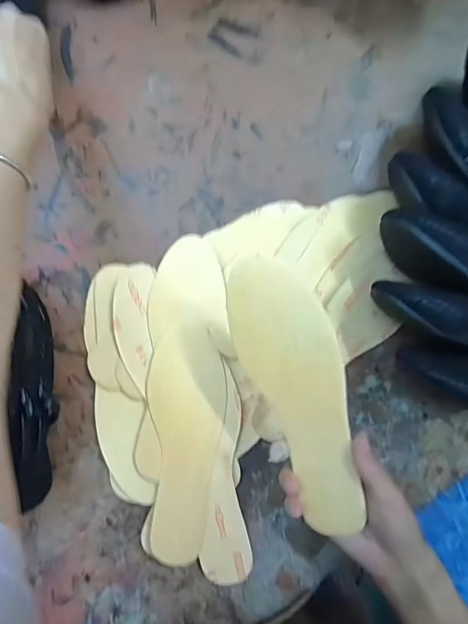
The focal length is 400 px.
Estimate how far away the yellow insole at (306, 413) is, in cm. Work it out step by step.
Opposite edges: (250, 257), (363, 529)
Real span: about 22.9 cm
Span in pixels = sqrt((363 - 250)^2 + (529 - 257)^2) = 295 px
Depth = focal length * real span / span in pixels = 400 * 22.9 / 295 = 31.1 cm
